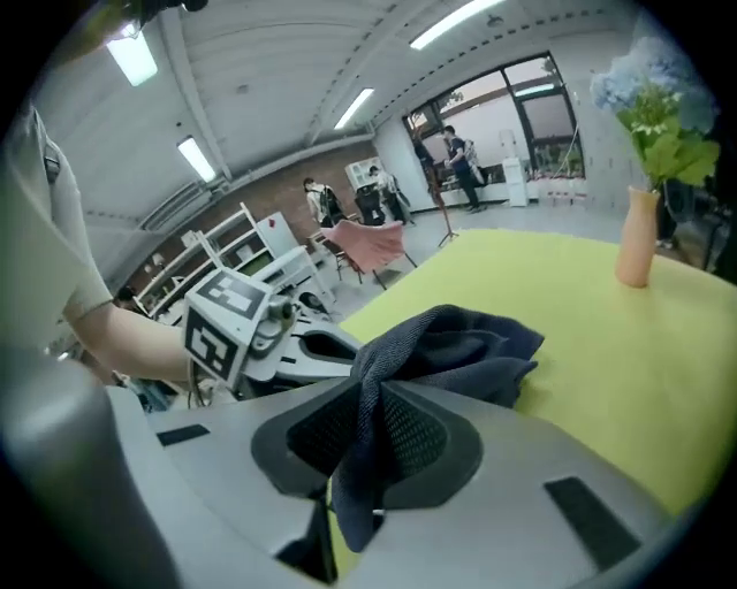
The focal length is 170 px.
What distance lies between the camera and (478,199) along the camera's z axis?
120.18 inches

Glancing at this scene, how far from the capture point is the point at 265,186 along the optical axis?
3227 mm

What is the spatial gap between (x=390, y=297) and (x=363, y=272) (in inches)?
64.25

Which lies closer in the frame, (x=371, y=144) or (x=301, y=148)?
(x=301, y=148)

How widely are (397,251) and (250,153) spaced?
11.620 feet

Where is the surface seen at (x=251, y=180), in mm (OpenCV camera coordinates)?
(-2480, -2424, 2880)

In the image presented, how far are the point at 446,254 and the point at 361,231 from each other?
1.274 m

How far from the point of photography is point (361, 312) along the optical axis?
13.48 inches

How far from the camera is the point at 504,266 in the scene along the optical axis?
0.269 meters

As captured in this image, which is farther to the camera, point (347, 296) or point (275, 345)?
point (347, 296)

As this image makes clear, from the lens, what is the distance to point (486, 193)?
9.414 ft

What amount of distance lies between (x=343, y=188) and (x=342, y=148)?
1079 millimetres

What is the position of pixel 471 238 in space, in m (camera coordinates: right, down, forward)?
(0.269, -0.147, 0.408)

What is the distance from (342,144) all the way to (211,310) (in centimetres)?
513.4

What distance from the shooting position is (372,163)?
3.966m

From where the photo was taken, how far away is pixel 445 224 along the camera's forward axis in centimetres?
299.6

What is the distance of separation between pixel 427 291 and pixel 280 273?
88.36 inches

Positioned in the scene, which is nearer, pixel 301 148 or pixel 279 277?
pixel 279 277

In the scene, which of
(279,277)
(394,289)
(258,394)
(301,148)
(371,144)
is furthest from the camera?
(371,144)

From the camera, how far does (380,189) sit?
3.487 m

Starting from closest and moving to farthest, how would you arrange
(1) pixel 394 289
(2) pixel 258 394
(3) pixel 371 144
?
1. (2) pixel 258 394
2. (1) pixel 394 289
3. (3) pixel 371 144

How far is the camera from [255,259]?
306.4cm

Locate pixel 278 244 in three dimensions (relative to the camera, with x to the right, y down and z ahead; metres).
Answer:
(-1.822, -1.004, 3.196)
